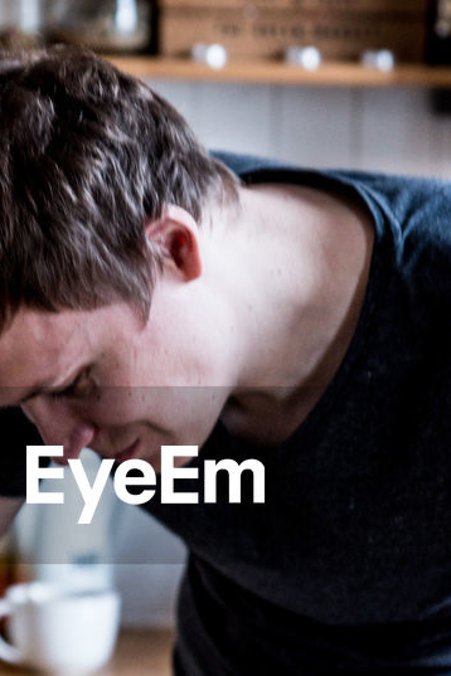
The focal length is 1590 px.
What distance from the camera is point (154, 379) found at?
3.27 feet

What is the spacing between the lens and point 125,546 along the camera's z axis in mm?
2347

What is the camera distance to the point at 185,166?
102 cm

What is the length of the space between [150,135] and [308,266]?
175 millimetres

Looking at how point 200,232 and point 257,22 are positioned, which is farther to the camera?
point 257,22

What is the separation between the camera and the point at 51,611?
6.60 ft

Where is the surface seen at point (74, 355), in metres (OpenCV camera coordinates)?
(-0.09, 0.01, 0.96)

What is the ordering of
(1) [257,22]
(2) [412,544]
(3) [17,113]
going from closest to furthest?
(3) [17,113]
(2) [412,544]
(1) [257,22]

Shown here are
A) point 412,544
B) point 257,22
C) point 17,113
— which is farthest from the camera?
point 257,22

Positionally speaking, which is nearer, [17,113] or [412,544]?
[17,113]

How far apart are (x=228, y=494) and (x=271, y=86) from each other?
127cm

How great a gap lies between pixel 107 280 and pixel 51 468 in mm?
343

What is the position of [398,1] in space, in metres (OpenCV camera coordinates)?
(0.23, -0.45, 2.21)

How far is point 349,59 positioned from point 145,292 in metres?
1.30

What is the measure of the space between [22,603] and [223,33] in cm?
80

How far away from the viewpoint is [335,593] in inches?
46.5

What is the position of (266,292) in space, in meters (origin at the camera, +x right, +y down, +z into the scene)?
(0.03, -0.03, 1.08)

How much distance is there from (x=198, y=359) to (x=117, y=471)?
0.46 feet

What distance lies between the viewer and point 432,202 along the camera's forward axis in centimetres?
114

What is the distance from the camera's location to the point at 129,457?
105 cm

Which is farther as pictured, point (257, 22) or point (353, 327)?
point (257, 22)

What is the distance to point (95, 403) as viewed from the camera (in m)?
1.00

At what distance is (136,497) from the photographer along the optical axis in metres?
1.21
